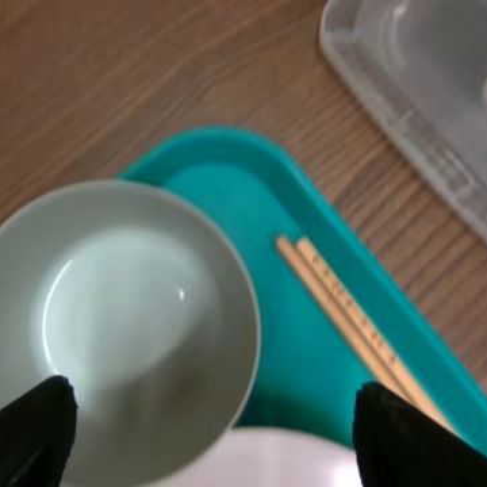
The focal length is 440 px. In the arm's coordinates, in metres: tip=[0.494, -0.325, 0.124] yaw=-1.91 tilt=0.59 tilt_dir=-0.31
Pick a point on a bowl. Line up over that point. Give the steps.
Bowl: at (107, 318)
Spot straight below the gripper: (218, 352)
Offset right in the picture ≈ -0.055 m
Offset up in the picture ≈ 0.012 m
Picture right, in the arm's axes = (cos(yaw), sin(yaw)) = (cos(-1.91), sin(-1.91)) = (-0.333, -0.943)
Picture up, in the arm's axes = (-sin(yaw), cos(yaw)) = (0.943, -0.333)
Move = offset right × picture right + offset up × picture up = -0.055 × (-0.333, -0.943) + 0.012 × (0.943, -0.333) = (0.030, 0.048) m
Target = tip + move = (0.494, -0.325) + (0.030, 0.048) = (0.524, -0.277) m
Distance to move = √(0.030² + 0.048²) = 0.057 m
Lined up before the move (within 0.02 m)? 0.057 ≥ 0.02, so no
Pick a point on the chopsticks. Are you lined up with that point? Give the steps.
Chopsticks: at (344, 311)
Spot straight below the gripper: (218, 352)
Offset right in the picture ≈ 0.059 m
Offset up in the picture ≈ 0.018 m
Picture right, in the arm's axes = (cos(yaw), sin(yaw)) = (cos(-1.91), sin(-1.91)) = (-0.333, -0.943)
Picture up, in the arm's axes = (-sin(yaw), cos(yaw)) = (0.943, -0.333)
Move = offset right × picture right + offset up × picture up = 0.059 × (-0.333, -0.943) + 0.018 × (0.943, -0.333) = (-0.003, -0.062) m
Target = tip + move = (0.494, -0.325) + (-0.003, -0.062) = (0.491, -0.387) m
Distance to move = √((-0.003)² + (-0.062)²) = 0.062 m
Lined up (within 0.02 m)? 0.062 ≥ 0.02, so no
